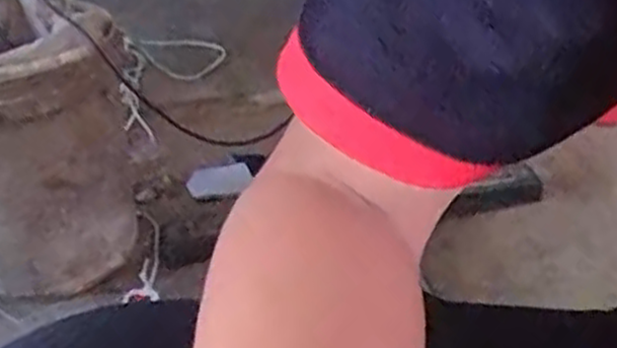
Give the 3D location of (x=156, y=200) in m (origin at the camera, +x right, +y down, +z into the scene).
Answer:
(-0.255, 0.044, 1.377)

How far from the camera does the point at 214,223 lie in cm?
125.3

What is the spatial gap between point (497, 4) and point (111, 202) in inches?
39.83

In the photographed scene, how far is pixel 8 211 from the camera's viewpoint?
3.505 feet

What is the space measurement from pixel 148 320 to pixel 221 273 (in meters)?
0.091

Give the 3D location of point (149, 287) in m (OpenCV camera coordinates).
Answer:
(-0.230, 0.164, 1.189)

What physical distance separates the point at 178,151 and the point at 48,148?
443 millimetres

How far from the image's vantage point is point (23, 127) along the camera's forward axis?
1.020 m

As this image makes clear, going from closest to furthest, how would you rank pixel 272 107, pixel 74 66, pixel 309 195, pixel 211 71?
pixel 309 195 → pixel 74 66 → pixel 272 107 → pixel 211 71

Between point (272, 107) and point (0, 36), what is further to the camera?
point (272, 107)

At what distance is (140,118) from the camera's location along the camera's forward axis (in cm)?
160.9

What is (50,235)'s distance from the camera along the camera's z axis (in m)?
1.128

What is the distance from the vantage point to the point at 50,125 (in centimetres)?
102.4

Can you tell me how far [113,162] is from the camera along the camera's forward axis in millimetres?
1191

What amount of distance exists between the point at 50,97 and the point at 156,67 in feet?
2.328

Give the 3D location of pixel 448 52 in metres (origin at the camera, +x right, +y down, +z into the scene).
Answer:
(0.048, -0.041, 0.275)

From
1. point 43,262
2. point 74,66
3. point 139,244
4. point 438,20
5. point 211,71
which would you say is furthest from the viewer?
point 211,71

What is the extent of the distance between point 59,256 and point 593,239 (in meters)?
0.772

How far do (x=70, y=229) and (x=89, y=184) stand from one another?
0.071 meters

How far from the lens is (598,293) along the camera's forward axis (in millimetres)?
1188

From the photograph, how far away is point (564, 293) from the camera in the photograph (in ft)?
3.876

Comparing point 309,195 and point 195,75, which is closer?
point 309,195
